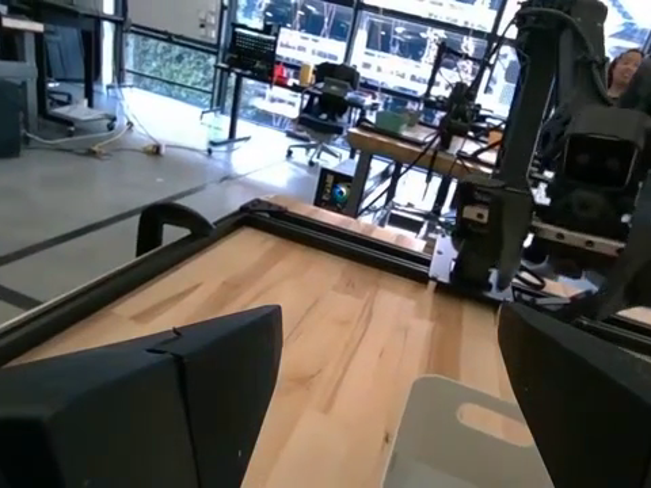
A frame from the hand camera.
(1) The spot at pixel (320, 346) and the spot at pixel (282, 208): which of them is farther from the lens?
Solution: The spot at pixel (282, 208).
(2) Is distance camera to the spot at pixel (121, 137) smaller than 180 centimetres? Yes or no?
Solution: No.
(3) So how far is the spot at pixel (505, 438) from the spot at pixel (353, 194)? No need to be exact.
Solution: 181 centimetres.
(4) Give an estimate of the distance between the spot at pixel (121, 137) and the spot at pixel (257, 262). No need to be exact.
Solution: 378 centimetres.
(5) In this image, is the spot at pixel (505, 438) over 42 centimetres away from the camera? Yes or no?
Solution: No.
